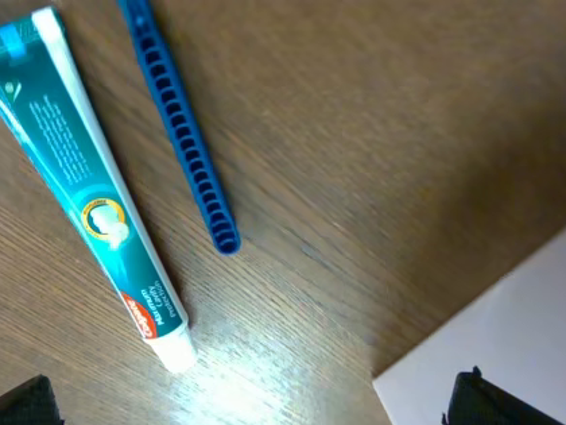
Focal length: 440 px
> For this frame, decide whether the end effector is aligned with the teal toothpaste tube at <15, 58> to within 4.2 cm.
no
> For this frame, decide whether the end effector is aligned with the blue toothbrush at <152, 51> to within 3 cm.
no
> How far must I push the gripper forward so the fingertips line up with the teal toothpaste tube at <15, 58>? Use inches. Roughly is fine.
Still 3 in.
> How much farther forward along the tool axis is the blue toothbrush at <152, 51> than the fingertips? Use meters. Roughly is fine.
I'd say 0.09 m.
